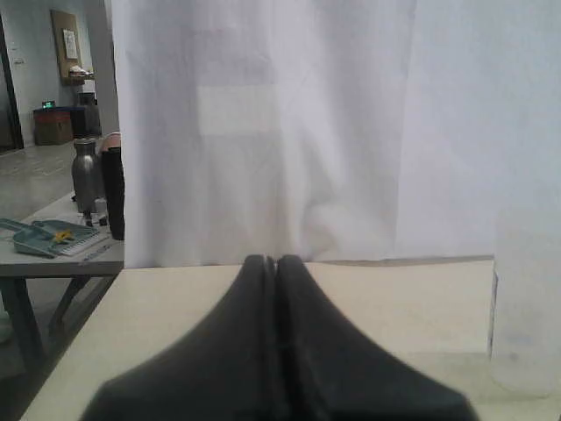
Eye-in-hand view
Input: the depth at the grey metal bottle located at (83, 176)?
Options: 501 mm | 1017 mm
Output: 1017 mm
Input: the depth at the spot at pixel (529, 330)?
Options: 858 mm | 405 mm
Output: 405 mm
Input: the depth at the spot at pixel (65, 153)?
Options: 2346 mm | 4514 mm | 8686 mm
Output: 4514 mm
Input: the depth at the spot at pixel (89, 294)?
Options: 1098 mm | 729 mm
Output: 1098 mm
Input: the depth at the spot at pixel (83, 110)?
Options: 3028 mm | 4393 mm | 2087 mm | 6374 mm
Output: 4393 mm
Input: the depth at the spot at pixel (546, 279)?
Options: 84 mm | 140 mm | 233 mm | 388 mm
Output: 388 mm
